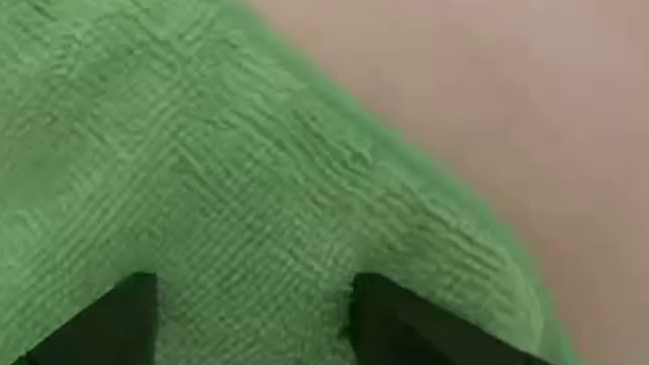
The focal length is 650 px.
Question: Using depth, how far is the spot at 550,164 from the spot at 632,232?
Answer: Best guess: 1.7 cm.

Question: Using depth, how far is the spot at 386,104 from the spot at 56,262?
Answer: Best guess: 6.1 cm.

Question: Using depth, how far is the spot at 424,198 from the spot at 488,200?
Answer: Best guess: 1.1 cm.

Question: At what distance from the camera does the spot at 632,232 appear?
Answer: The depth is 11.4 cm.

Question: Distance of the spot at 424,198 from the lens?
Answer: It's about 10.7 cm away.

